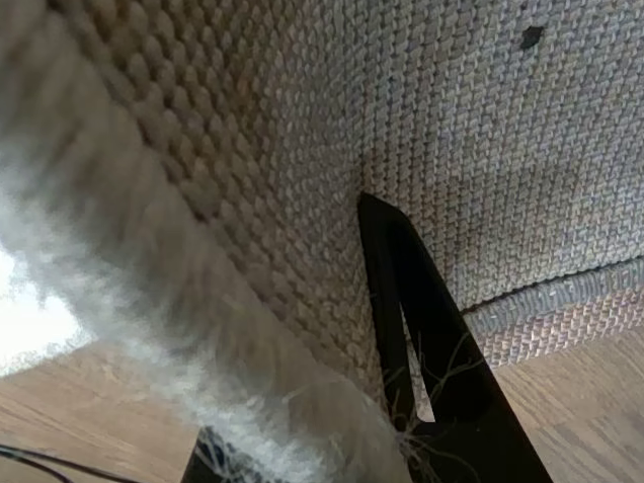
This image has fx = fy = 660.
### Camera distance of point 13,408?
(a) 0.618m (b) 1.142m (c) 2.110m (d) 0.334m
a

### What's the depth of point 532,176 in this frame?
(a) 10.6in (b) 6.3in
b

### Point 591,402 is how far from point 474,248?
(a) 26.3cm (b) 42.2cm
b

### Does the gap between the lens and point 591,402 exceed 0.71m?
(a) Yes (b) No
b

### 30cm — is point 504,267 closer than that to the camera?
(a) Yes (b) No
a

